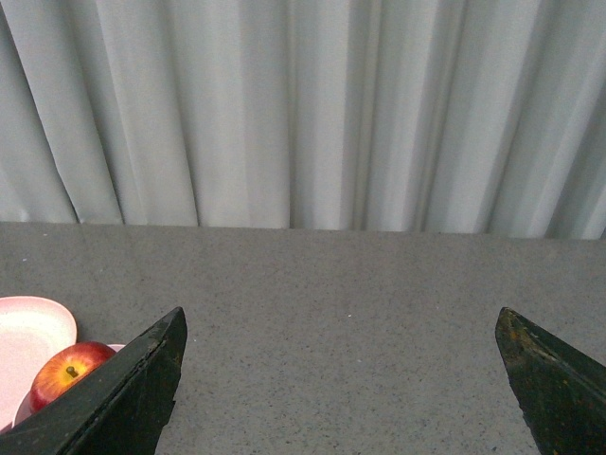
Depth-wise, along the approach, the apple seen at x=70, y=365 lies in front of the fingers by 13.4 cm.
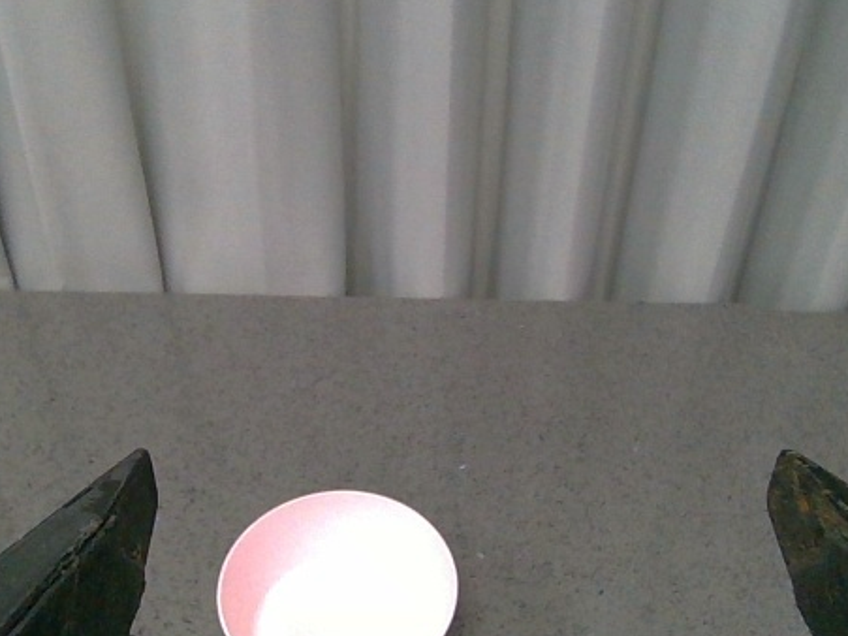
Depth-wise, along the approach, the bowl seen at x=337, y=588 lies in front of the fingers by 21.1 cm.
